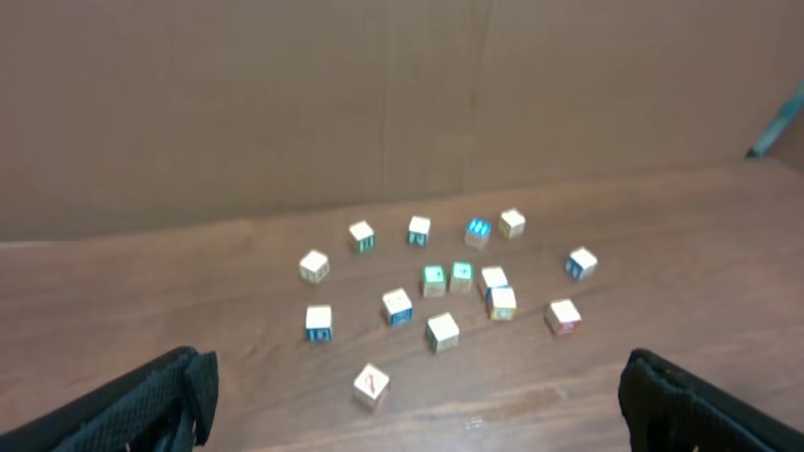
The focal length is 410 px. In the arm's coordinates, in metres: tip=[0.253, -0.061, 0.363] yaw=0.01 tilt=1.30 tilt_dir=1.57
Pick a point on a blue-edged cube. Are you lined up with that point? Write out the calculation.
Blue-edged cube: at (397, 306)
Going straight down, the gripper lands: below the picture
Gap right in the picture ≈ 0.012 m
Gap up in the picture ≈ 0.281 m
Picture right, in the arm's axes = (cos(yaw), sin(yaw)) = (cos(0.01), sin(0.01)) = (1.000, 0.010)
Picture up, in the arm's axes = (-sin(yaw), cos(yaw)) = (-0.010, 1.000)
Move = gap right × picture right + gap up × picture up = 0.012 × (1.000, 0.010) + 0.281 × (-0.010, 1.000) = (0.009, 0.281) m
New position = tip + move = (0.253, -0.061) + (0.009, 0.281) = (0.262, 0.220) m
Length of the move = √(0.009² + 0.281²) = 0.281 m
Lined up (within 0.02 m)? 0.281 ≥ 0.02, so no
